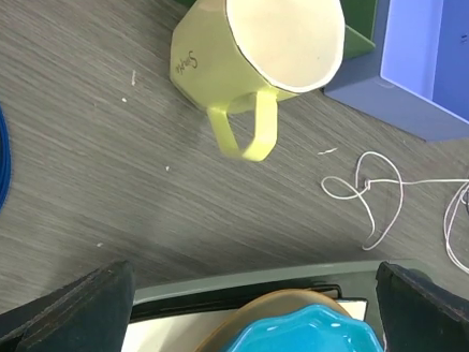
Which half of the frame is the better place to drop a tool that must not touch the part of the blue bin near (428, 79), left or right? Left.
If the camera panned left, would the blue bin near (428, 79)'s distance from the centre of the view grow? Yes.
